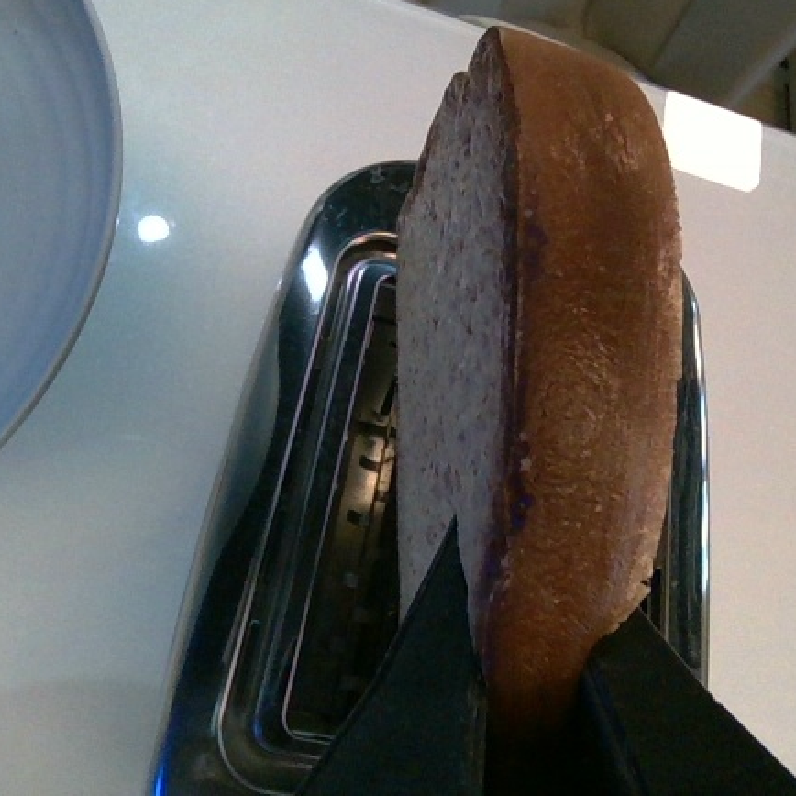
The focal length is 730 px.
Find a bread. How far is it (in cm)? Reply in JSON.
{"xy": [541, 246], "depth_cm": 7.2}
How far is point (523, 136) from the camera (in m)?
0.08
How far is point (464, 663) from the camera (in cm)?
6.9
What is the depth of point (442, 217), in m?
0.12
